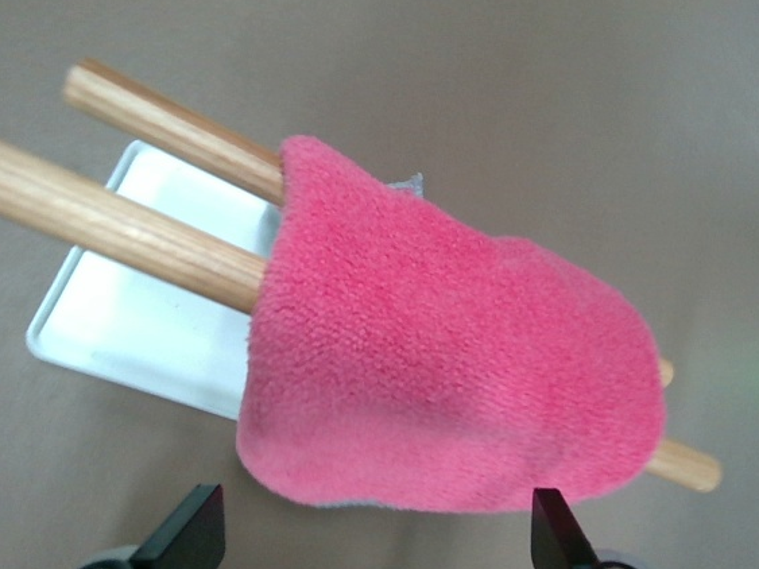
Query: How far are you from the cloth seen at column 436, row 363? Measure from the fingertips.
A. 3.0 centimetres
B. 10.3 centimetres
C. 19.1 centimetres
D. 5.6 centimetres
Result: D.
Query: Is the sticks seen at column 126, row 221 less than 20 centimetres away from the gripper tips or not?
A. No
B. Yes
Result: B.
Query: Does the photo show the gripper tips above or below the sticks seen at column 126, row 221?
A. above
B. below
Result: B.
